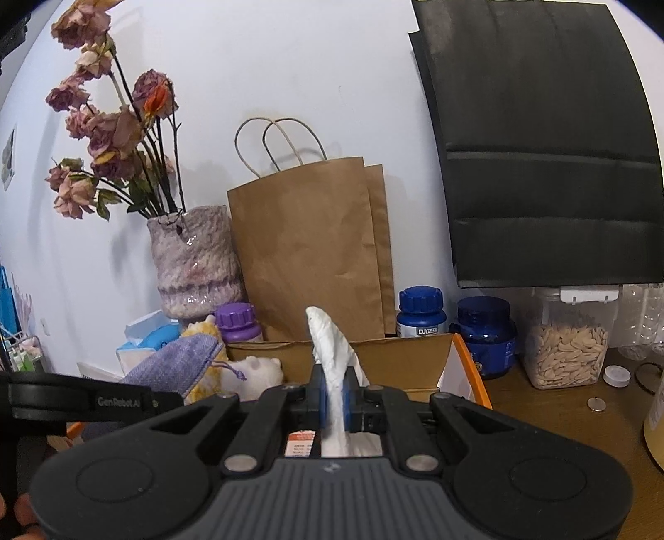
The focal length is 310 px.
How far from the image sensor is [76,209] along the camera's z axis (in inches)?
12.20

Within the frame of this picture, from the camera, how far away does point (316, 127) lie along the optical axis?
0.377 m

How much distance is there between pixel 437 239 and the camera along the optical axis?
0.374 m

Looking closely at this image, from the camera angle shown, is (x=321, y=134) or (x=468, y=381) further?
(x=321, y=134)

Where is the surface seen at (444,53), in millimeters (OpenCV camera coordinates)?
(110, -242, 215)

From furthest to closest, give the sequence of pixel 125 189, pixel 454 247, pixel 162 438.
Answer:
pixel 125 189, pixel 454 247, pixel 162 438

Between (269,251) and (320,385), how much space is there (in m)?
0.299

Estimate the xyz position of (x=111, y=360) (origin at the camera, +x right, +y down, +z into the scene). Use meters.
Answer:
(-0.677, 0.183, 0.752)

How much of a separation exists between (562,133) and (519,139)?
5.0 cm

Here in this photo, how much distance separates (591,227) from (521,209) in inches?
3.07

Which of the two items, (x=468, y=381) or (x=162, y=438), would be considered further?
(x=468, y=381)

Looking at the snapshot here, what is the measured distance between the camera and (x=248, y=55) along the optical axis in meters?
0.365

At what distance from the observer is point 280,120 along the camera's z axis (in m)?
0.387

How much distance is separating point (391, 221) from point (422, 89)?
18.6cm

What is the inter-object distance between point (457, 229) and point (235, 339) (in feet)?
0.915

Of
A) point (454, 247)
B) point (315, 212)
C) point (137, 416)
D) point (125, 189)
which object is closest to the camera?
point (137, 416)

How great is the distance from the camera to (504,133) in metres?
0.219

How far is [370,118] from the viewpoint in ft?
1.153

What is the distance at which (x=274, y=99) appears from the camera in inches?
14.96

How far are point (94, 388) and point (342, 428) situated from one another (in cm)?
11.4

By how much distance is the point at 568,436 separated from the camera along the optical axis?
20.0 centimetres

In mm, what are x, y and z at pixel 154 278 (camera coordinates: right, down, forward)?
(-375, -45, 570)

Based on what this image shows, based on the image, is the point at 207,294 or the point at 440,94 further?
the point at 207,294
